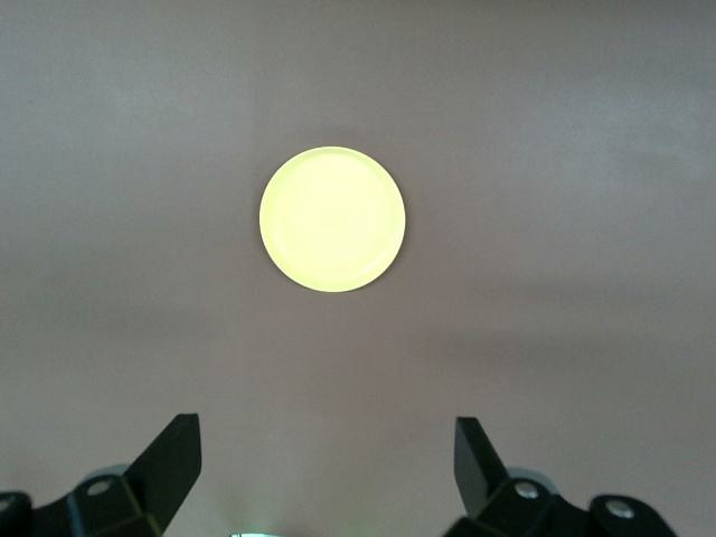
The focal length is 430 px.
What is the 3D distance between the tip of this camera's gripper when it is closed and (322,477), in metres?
0.55

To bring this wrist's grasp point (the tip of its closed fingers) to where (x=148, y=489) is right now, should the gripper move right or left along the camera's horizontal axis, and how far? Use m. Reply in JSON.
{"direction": "left", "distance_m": 0.046}

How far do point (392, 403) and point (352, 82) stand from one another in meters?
0.43

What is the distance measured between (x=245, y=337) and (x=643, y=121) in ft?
1.93

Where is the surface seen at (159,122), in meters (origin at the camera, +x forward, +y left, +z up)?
(0.541, 0.253, 0.186)

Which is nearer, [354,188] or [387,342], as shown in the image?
[354,188]

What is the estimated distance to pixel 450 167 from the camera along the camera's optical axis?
1.799 ft

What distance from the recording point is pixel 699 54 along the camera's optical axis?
516 millimetres

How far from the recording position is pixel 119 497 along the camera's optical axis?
0.10 m

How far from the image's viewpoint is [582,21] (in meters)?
0.51

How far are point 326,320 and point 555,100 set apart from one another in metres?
0.41

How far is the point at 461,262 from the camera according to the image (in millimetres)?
574

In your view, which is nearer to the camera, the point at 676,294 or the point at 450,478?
the point at 676,294

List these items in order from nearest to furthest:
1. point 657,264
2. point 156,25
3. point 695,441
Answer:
point 156,25 < point 657,264 < point 695,441

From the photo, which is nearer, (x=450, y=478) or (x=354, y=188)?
(x=354, y=188)

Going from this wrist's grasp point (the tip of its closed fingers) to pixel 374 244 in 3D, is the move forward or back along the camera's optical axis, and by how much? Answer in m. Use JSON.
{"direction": "forward", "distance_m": 0.402}

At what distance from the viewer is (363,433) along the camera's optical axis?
63.3 centimetres

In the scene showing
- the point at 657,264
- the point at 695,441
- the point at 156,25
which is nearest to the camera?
the point at 156,25

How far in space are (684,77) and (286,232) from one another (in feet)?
1.72

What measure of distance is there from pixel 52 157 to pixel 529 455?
77.6cm

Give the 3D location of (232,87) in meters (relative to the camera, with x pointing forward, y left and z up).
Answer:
(0.531, 0.159, 0.225)

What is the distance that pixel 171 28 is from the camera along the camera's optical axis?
1.697 feet

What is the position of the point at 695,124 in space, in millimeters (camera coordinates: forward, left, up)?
(533, -415, 181)

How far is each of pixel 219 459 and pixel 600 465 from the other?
56.8 cm

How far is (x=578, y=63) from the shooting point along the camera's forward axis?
52.0 cm

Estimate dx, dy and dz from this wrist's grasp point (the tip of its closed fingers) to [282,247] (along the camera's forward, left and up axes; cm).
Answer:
(40.5, 9.2, 8.9)

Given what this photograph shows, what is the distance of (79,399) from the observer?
24.63 inches
